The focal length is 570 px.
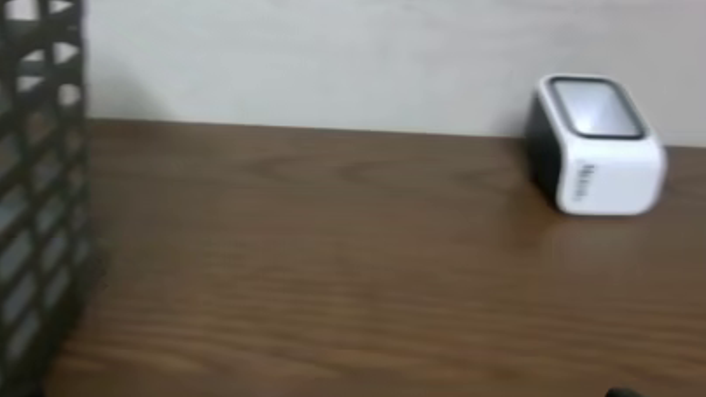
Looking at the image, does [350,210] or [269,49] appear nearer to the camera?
[350,210]

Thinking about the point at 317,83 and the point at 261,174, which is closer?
the point at 261,174

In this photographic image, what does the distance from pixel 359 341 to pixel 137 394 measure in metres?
0.13

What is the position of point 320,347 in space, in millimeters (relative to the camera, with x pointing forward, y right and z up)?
(337, -20, -89)

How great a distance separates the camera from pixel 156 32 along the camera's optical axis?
0.56 meters

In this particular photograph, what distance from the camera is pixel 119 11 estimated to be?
21.46 inches

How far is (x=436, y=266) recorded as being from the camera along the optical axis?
41.8cm

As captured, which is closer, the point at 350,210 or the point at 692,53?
the point at 350,210

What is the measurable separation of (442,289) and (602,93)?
26.0 cm

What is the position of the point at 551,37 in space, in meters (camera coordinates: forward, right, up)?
(0.588, 0.198, 0.161)

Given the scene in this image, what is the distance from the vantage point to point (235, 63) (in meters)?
0.58

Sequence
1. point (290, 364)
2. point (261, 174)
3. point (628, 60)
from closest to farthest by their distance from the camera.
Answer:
point (290, 364), point (261, 174), point (628, 60)

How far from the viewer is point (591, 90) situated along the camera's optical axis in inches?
20.79

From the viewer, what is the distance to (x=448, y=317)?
37.1 cm

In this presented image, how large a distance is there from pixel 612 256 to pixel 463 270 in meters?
0.12

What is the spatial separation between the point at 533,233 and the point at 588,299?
0.08 m

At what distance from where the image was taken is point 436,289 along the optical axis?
0.40 metres

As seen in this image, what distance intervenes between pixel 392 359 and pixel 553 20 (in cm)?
40.5

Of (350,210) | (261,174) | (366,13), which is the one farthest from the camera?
(366,13)

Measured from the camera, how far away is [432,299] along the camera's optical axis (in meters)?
0.38

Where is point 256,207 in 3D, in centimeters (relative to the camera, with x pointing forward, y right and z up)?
(46.8, -8.1, -0.8)

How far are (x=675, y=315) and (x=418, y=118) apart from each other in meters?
0.32

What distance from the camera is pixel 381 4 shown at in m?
0.56
